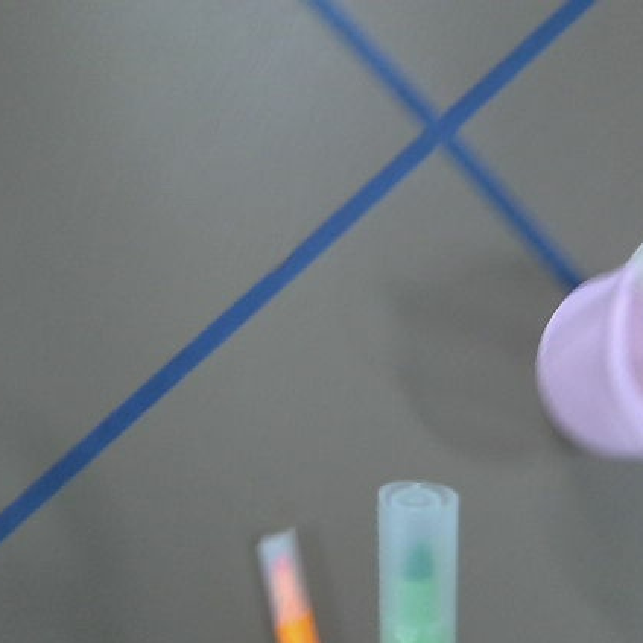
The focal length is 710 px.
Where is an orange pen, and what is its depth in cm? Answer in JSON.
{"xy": [295, 630], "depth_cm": 32.3}
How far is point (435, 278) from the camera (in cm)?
34.7
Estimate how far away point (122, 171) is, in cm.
34.5
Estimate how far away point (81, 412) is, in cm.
33.4
